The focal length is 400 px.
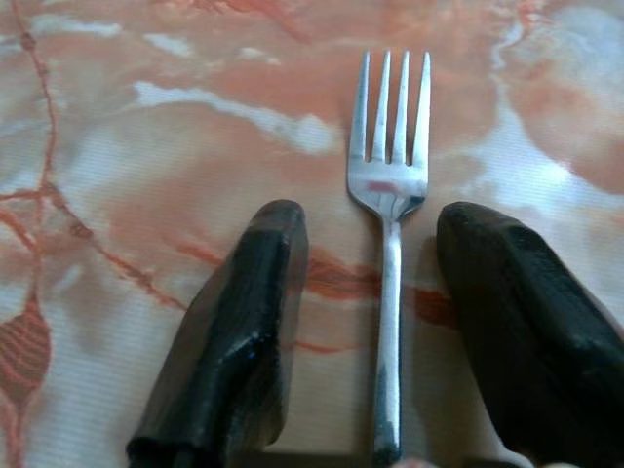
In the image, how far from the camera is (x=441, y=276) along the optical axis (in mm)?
104

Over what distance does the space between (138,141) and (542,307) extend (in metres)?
0.119

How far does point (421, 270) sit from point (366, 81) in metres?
0.071

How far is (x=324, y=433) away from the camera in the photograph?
81mm

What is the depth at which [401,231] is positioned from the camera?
0.355ft

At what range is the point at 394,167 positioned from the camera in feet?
0.385

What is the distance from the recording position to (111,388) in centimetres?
8.7

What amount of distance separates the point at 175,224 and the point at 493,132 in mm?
103

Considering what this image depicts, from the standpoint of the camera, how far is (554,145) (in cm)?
12.5

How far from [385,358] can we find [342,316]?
0.045 ft

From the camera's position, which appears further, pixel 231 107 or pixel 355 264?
pixel 231 107

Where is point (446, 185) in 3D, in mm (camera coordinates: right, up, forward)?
(39, 12, 116)

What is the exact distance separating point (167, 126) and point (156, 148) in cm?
1.0

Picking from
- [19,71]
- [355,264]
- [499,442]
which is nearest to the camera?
[499,442]

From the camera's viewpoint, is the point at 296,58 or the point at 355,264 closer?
the point at 355,264

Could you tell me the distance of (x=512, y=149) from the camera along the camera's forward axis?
0.407 ft

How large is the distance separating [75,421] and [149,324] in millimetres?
24

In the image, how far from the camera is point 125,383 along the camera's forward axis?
0.287ft

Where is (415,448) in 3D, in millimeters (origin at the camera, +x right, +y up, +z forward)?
(22, -47, 84)

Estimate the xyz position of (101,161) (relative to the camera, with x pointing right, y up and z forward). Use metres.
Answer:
(-0.065, 0.021, 0.122)

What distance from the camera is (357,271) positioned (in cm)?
10.1

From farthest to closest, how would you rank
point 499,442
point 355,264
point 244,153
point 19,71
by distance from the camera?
1. point 19,71
2. point 244,153
3. point 355,264
4. point 499,442

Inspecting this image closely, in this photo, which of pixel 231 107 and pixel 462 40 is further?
pixel 462 40
